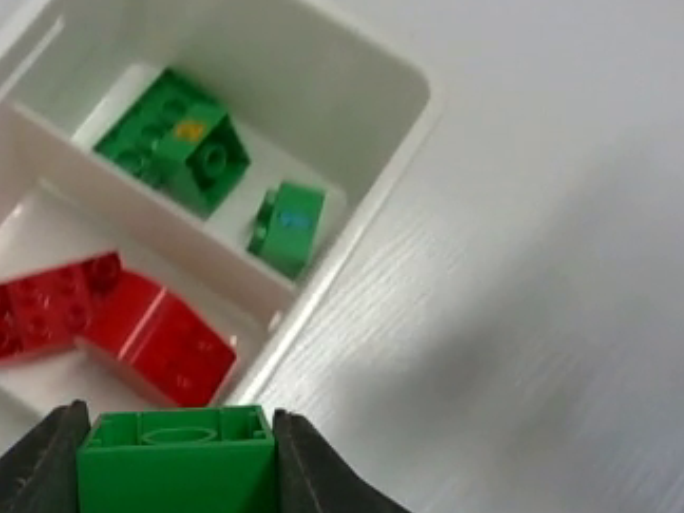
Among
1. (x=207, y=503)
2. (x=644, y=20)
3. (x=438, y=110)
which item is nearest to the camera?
(x=207, y=503)

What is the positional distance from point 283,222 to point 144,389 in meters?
0.089

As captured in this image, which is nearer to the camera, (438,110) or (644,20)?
(438,110)

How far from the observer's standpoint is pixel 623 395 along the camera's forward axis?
1.267 ft

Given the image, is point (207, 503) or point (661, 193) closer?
point (207, 503)

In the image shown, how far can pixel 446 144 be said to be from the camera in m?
0.408

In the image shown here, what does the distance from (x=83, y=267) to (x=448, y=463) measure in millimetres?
175

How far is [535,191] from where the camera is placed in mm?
410

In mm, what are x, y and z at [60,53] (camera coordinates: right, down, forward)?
(-109, -78, 314)

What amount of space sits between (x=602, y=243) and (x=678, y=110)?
8.6 cm

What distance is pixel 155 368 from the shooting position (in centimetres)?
28.9

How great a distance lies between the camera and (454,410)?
0.366 meters

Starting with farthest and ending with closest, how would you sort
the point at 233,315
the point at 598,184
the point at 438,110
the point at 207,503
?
1. the point at 598,184
2. the point at 233,315
3. the point at 438,110
4. the point at 207,503

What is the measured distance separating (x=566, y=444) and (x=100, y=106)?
0.257m

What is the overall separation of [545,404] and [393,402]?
6.9cm

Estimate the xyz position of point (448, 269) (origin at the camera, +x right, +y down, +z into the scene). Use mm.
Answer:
(47, 7, 387)

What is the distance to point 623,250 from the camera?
0.410m

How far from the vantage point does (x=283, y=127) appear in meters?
0.371

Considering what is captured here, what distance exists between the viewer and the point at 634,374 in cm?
39.0

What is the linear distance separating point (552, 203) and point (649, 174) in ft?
0.175

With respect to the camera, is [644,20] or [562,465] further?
[644,20]

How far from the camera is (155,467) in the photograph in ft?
0.395

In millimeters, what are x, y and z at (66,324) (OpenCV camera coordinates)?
(-109, 27, 316)
